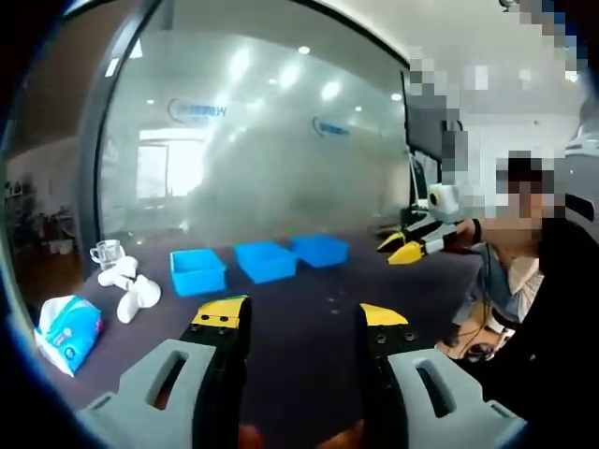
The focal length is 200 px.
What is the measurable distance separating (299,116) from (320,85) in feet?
0.785

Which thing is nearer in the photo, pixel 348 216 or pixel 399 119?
pixel 348 216

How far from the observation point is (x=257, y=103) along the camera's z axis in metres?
0.703

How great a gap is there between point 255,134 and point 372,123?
72.3 centimetres

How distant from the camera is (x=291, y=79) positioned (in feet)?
2.475

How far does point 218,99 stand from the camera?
621 millimetres

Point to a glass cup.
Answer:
(108, 251)

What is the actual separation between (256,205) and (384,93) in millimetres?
1134

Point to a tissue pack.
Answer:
[67, 329]

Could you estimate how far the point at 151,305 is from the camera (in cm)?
26.4

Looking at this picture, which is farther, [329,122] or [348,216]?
[348,216]

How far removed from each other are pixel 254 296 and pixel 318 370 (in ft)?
0.777

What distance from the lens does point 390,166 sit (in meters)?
1.170

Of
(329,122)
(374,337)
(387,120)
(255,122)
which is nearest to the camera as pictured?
(374,337)

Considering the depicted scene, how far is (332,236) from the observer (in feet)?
3.144

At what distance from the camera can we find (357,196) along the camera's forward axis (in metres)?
1.046

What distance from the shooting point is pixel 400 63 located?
3.834 feet

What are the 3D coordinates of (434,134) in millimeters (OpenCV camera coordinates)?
(702, -462, 831)

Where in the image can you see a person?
(524,281)

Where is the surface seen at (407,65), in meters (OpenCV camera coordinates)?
(0.952, -1.427, 1.234)
